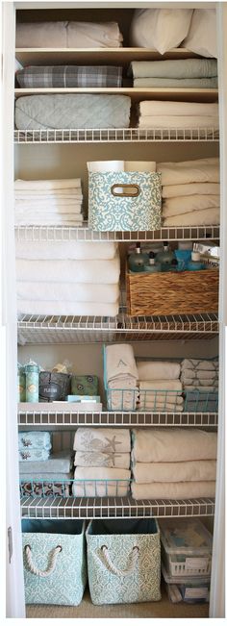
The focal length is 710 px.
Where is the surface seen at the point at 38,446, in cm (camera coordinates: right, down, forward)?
(-27, 49, 263)

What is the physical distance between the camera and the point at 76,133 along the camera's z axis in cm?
262

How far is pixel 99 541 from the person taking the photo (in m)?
2.53

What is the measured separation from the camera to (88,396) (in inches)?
102

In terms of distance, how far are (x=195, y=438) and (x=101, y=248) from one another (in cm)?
77

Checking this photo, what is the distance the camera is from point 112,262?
8.32ft

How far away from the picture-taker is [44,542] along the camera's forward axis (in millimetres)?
2521

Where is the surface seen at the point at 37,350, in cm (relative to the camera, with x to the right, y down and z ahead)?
(-31, 15, 289)

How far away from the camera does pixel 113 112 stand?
8.17 feet

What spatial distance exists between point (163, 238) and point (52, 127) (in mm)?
581

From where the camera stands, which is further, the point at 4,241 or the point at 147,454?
the point at 147,454

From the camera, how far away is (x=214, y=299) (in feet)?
8.22

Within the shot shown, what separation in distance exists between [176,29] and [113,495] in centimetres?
164

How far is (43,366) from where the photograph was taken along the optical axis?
290cm

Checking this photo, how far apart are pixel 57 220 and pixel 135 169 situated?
0.33 m

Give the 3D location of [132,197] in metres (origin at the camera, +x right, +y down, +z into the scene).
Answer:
(0.06, -0.39, 2.43)

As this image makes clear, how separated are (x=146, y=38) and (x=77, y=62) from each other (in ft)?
1.05

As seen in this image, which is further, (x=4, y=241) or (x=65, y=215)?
(x=65, y=215)

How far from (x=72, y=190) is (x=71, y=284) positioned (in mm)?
332

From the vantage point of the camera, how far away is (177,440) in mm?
2594

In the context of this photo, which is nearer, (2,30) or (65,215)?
(2,30)
